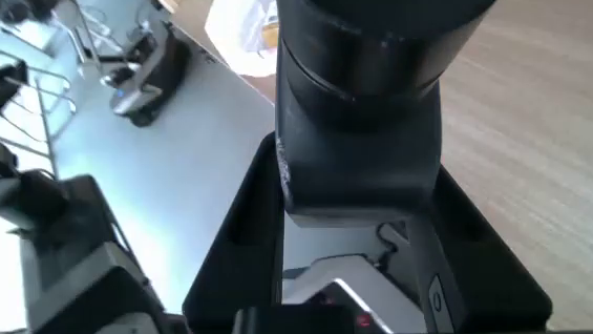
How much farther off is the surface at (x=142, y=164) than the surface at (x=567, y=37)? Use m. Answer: 1.750 m
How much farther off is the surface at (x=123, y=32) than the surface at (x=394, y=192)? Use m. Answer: 2.753 m
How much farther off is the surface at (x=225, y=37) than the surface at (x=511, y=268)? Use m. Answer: 0.548 m
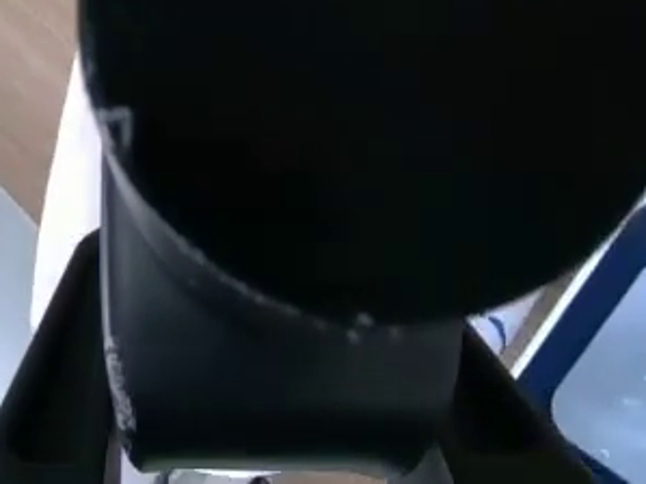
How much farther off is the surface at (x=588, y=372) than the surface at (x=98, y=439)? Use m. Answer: 0.147 m
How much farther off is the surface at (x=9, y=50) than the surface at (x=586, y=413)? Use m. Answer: 0.261 m
